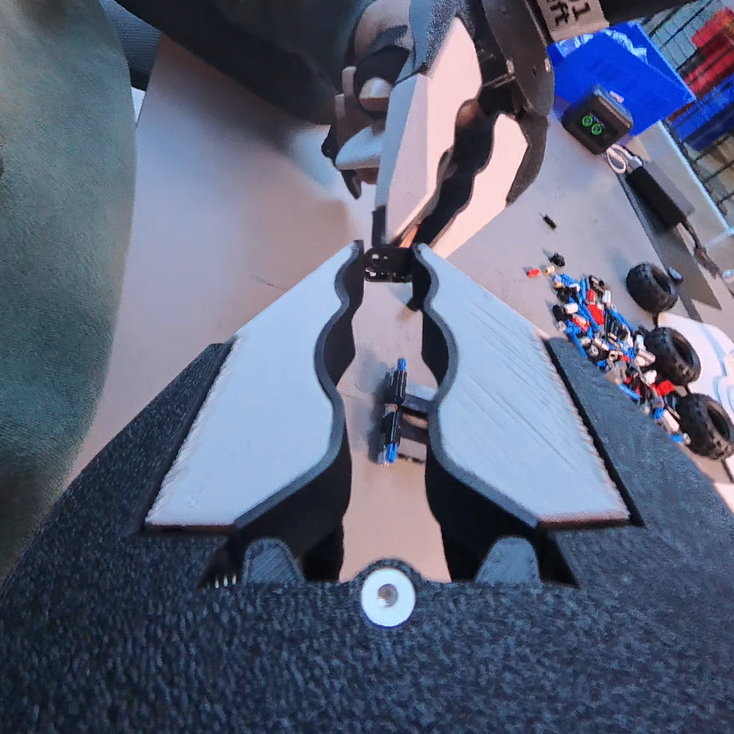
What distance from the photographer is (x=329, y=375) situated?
10.1cm

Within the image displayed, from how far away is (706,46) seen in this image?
3.816 metres

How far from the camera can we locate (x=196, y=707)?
0.050 m

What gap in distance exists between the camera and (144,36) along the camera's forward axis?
282mm

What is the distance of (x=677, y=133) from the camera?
13.416 ft

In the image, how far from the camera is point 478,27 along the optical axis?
173mm

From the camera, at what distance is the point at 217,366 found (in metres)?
0.092

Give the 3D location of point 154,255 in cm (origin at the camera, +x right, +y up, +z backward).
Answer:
(-9.9, 5.6, -22.1)

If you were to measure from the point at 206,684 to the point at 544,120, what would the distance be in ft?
0.819

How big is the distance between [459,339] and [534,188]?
1.443 feet

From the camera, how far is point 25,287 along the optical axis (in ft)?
0.473

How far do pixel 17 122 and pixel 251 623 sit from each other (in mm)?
183

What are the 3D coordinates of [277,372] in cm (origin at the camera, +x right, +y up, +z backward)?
(-1.6, 0.1, -9.0)

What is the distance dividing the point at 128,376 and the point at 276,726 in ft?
0.570

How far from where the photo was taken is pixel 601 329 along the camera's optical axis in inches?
15.54

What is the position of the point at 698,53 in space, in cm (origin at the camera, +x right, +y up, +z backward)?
(321.2, 304.2, -388.1)
